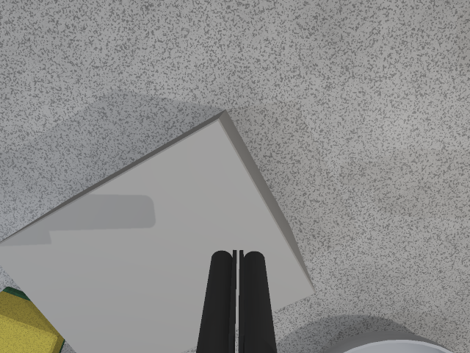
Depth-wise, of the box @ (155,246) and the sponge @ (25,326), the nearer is the box.
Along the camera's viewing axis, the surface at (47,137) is 0.239 m out.
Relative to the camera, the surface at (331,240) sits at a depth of 0.261 m.
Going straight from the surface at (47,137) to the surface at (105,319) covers 0.152 m.
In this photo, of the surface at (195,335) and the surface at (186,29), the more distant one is the surface at (186,29).
